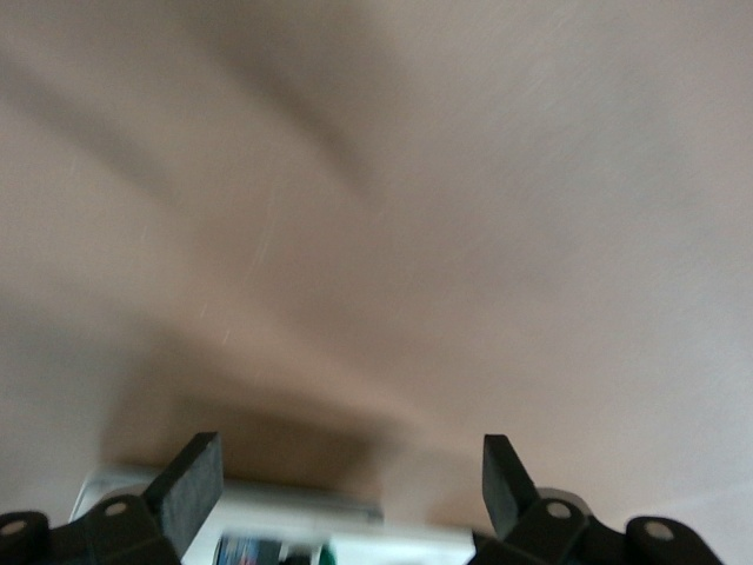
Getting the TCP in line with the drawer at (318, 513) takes 52 mm left and 189 mm down.
